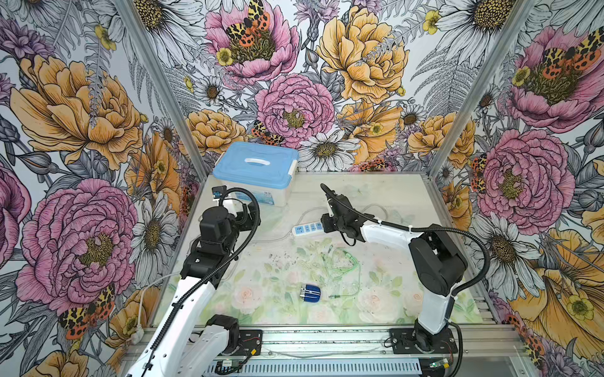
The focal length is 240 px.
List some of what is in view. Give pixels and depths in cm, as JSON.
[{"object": "green charging cable", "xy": [359, 265], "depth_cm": 92.7}, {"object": "aluminium front rail", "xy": [280, 342], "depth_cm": 76.9}, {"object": "blue lid storage box", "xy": [265, 170], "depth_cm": 101.0}, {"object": "blue electric shaver", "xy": [311, 293], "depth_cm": 82.4}]
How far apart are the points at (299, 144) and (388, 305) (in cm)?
77.6
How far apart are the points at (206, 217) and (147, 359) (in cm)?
26.6
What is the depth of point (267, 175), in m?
0.98
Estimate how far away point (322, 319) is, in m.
0.80
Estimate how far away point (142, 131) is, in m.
0.81
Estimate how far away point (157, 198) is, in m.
0.89
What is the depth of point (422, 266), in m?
0.51
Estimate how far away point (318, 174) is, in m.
1.29
